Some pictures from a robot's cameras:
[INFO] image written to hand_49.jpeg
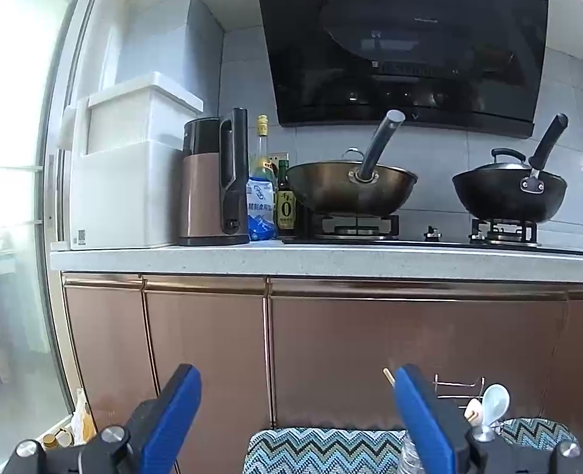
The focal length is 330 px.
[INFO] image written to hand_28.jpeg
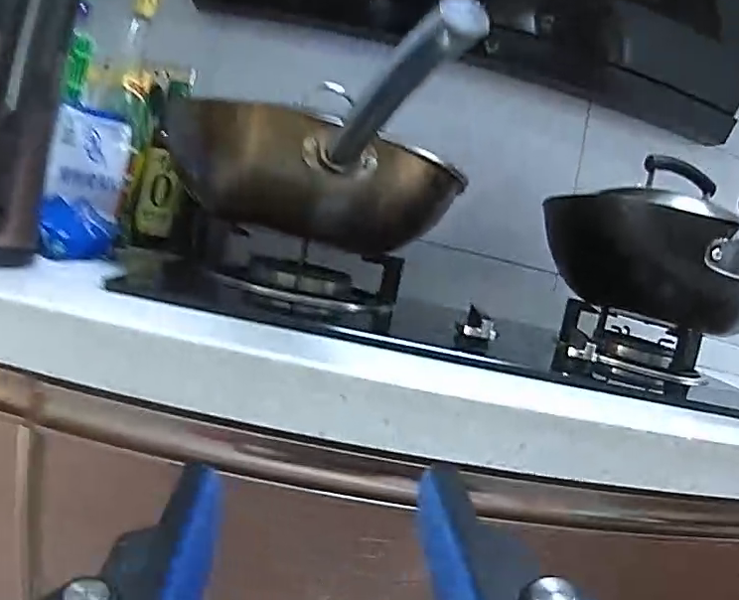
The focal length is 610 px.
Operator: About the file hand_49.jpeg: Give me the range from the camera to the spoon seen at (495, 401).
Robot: The spoon seen at (495, 401) sits about 35.0 cm away.
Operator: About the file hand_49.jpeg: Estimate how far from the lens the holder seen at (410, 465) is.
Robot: The depth is 35.7 cm.
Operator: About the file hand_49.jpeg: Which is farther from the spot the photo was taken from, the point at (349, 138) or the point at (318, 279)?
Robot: the point at (349, 138)
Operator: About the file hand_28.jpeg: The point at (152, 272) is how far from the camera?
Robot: It's about 55.6 cm away.
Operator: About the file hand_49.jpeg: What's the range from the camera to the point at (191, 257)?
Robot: Looks like 57.3 cm.
